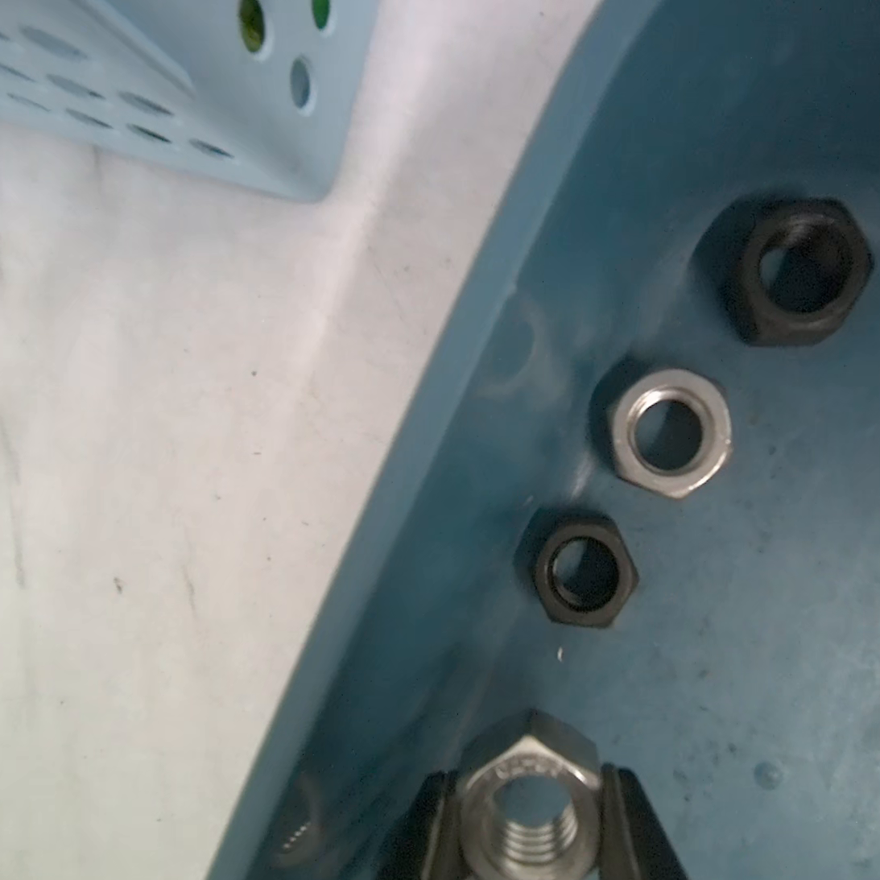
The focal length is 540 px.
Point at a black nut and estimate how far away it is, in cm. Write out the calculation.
Location: (791, 310)
Opposite edges: (745, 248), (854, 302)
Size in pixels = √((854 - 745)² + (302 - 248)²) = 122 px
Physical size ≈ 2.2 cm
Depth = focal length × physical size / size in pixels = 540 × 2.2 / 122 = 9.7 cm
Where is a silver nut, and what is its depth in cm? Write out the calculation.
Location: (532, 863)
Opposite edges: (460, 805), (598, 805)
Size in pixels = 598 - 460 = 138 px
Physical size ≈ 2.1 cm
Depth = focal length × physical size / size in pixels = 540 × 2.1 / 138 = 8.2 cm
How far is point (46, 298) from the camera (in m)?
0.135
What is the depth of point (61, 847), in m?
0.145
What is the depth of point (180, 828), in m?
0.139
